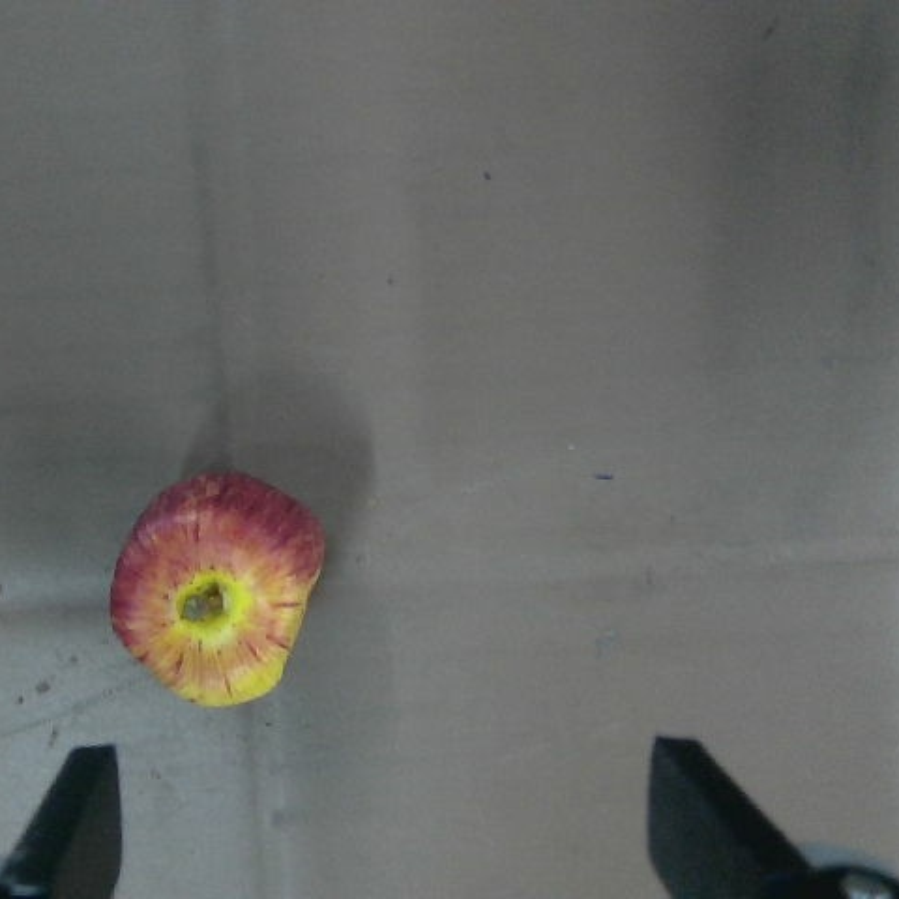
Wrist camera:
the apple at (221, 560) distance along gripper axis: 0.093 meters
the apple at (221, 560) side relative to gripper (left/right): Left
